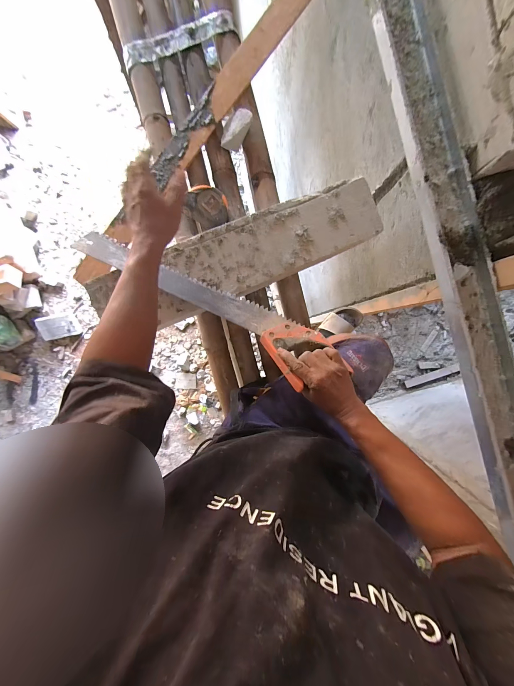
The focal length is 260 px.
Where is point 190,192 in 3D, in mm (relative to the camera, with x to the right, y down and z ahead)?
(-138, -312, 534)

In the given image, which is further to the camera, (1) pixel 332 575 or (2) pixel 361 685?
(1) pixel 332 575

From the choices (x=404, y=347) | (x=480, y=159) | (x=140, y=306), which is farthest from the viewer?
(x=404, y=347)

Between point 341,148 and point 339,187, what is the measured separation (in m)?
0.492

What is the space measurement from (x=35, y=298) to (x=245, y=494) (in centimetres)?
278.2

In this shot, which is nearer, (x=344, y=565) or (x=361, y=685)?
(x=361, y=685)

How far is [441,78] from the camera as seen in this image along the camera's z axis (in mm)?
443

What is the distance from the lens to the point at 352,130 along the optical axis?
29.42 inches

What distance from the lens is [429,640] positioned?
0.188 metres

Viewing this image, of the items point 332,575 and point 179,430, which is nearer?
point 332,575

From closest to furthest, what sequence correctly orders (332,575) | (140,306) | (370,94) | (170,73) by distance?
(332,575) → (140,306) → (170,73) → (370,94)

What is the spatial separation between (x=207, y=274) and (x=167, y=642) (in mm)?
478

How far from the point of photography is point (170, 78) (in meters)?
0.565

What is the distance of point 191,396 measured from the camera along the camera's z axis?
7.942 ft

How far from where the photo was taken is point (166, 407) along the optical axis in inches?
12.81

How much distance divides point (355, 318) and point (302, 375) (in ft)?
2.072

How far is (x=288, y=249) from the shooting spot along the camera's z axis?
507 mm

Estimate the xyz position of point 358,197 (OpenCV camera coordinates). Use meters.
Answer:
(0.198, -0.285, 0.502)

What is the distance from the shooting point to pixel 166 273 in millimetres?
493

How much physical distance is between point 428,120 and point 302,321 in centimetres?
41.9

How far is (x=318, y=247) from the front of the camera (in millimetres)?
507

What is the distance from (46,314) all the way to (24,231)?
0.693 meters

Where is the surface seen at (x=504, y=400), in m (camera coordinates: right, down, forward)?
(0.444, 0.103, 0.461)
